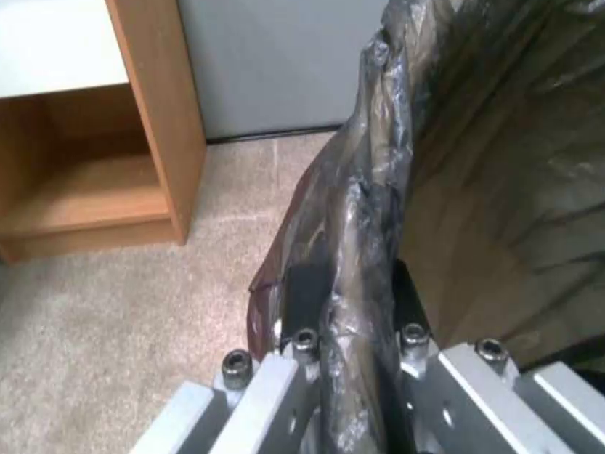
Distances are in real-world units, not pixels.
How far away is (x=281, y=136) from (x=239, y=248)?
367mm

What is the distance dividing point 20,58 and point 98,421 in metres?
0.44

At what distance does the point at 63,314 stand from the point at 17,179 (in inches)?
11.59

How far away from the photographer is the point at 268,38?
916 mm

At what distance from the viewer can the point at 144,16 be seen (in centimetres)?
65.4

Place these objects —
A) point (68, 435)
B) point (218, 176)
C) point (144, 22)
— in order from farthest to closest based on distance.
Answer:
point (218, 176), point (144, 22), point (68, 435)

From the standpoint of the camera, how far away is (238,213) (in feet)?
2.78

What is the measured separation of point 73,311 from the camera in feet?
2.28

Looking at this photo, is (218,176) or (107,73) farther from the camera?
(218,176)

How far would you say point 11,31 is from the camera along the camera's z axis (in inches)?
21.60

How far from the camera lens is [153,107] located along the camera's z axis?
0.67 m

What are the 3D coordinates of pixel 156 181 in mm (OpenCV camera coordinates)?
(-334, -78, 836)

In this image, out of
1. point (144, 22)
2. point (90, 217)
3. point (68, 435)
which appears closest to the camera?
point (68, 435)

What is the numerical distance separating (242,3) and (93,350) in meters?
0.65

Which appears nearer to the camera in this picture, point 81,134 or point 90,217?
point 90,217

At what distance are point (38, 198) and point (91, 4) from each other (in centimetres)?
44.8

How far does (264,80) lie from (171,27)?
25.7 cm

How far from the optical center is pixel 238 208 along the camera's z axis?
858mm

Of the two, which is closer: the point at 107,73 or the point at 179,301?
the point at 107,73

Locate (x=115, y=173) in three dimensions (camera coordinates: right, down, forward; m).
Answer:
(-0.444, -0.095, 0.868)

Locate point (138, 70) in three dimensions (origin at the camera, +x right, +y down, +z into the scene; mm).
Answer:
(-272, -194, 608)

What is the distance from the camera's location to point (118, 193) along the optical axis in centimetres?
81.8

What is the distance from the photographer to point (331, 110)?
1.03 m
